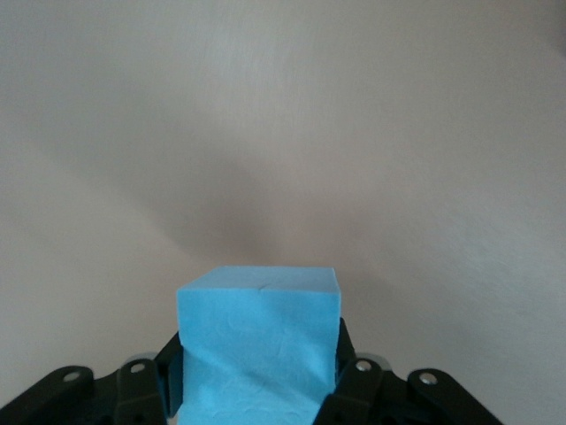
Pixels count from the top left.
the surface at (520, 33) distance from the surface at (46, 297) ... 425 mm
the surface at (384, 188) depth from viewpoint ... 251 mm
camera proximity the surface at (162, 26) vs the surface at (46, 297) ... the surface at (162, 26)
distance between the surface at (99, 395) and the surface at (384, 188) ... 209 mm
